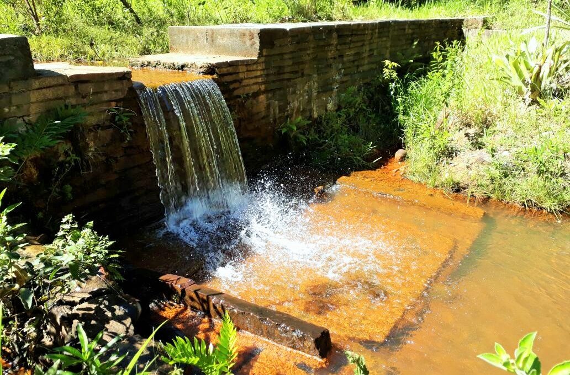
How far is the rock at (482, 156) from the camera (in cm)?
533.2
